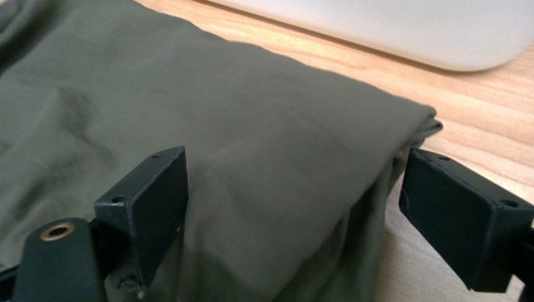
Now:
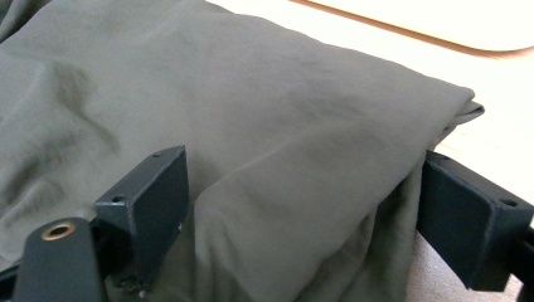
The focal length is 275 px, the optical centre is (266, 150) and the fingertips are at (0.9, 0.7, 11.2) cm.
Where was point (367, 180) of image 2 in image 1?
[339, 186]
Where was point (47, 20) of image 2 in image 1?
[52, 48]
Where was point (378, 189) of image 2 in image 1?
[348, 195]
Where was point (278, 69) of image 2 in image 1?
[267, 86]
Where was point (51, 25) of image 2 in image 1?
[56, 53]
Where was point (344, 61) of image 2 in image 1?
[323, 79]
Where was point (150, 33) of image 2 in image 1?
[149, 59]
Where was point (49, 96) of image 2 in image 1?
[54, 120]
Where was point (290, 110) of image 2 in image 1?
[275, 120]
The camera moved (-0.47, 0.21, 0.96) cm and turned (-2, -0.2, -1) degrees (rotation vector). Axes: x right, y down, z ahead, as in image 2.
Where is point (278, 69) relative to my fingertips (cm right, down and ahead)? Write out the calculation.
Same point in image 1: (267, 86)
Lens distortion: small
Corrected for the turn = (267, 86) rotated by (2, 0.2, 1) degrees = (269, 76)
Disparity in x = 269 - 278 = -9 px, too small to triangulate
Estimated depth ≈ 11.8 cm
Right of the camera = (x - centre x) · depth / focal length = (278 - 266) · 11.8 / 275 = 0.5 cm
Down from the camera = (y - centre y) · depth / focal length = (69 - 150) · 11.8 / 275 = -3.5 cm
Offset = (right, down, depth) - fingertips = (0.5, -3.5, 11.8) - (0.9, 0.7, 11.2) = (-0.4, -4.2, 0.6) cm
Would closing now pinch that exact spot? no
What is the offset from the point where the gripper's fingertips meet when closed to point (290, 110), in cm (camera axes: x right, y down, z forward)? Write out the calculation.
Same point in image 1: (275, 120)
Lens distortion: small
Corrected for the turn = (275, 120) rotated by (2, 0.2, 1) degrees = (277, 110)
Disparity in x = 277 - 290 = -13 px
Pixels from centre = 277 - 266 = 11 px
Depth = (focal length · move right - pixels from centre · move ahead) / disparity = (275 · (-0.47) - 11 · 0.96) / (-13) = (-129.25 - 10.56) / (-13) = -139.81 / (-13) = 10.8 cm
Right of the camera = (x - centre x) · depth / focal length = (290 - 266) · 10.8 / 275 = 0.9 cm
Down from the camera = (y - centre y) · depth / focal length = (110 - 150) · 10.8 / 275 = -1.6 cm
Offset = (right, down, depth) - fingertips = (0.9, -1.6, 10.8) - (0.9, 0.7, 11.2) = (0.0, -2.3, -0.4) cm
Would closing now pinch that exact spot? no
